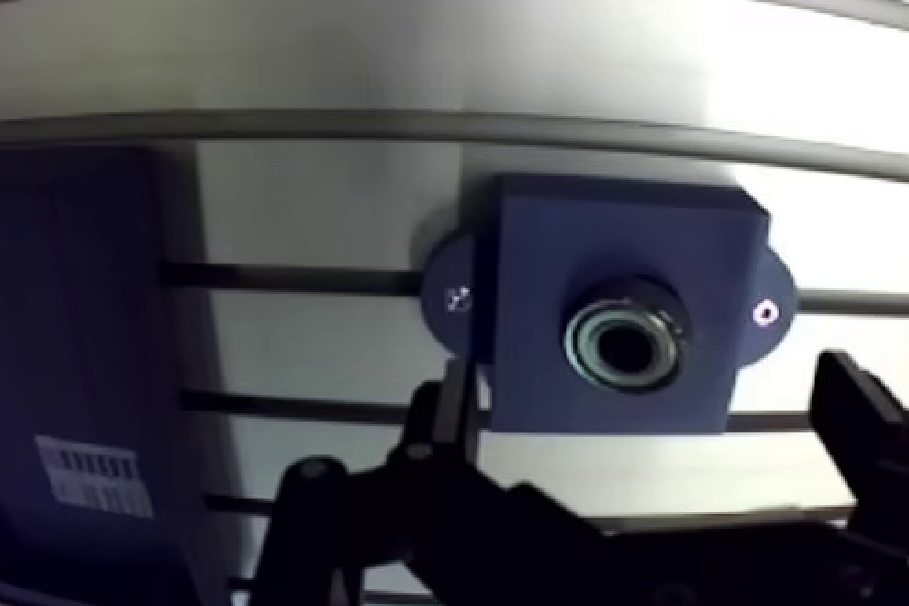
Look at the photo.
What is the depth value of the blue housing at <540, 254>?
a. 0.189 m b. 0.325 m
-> a
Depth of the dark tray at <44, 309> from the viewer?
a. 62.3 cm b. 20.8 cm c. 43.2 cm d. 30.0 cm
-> b
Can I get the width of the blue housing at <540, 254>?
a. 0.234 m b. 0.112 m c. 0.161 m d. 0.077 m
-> d
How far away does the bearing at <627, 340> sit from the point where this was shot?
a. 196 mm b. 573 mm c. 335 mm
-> a
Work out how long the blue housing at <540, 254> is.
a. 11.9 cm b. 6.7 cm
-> a
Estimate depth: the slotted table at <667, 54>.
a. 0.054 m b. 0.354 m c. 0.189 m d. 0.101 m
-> c
